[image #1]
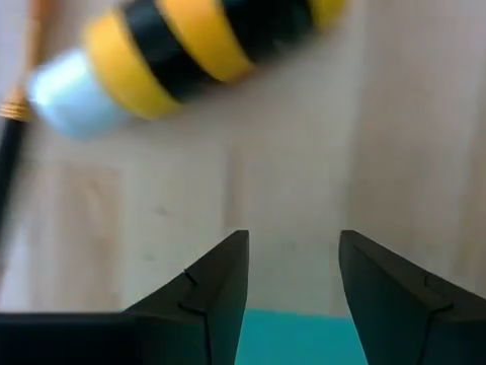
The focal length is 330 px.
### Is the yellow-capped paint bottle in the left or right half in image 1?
left

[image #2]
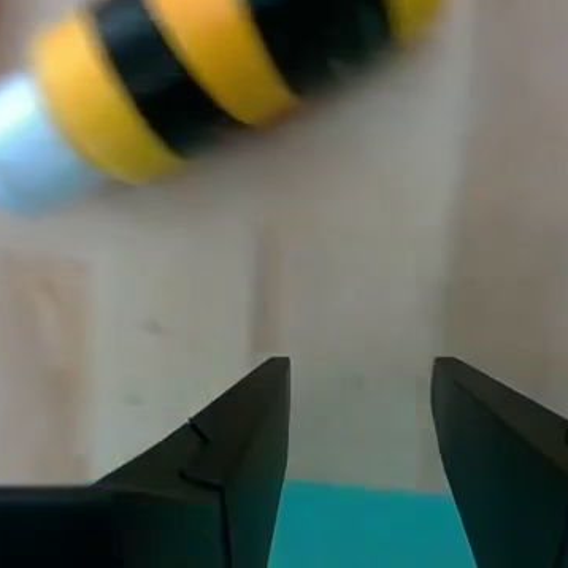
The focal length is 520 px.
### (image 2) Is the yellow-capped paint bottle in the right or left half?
left

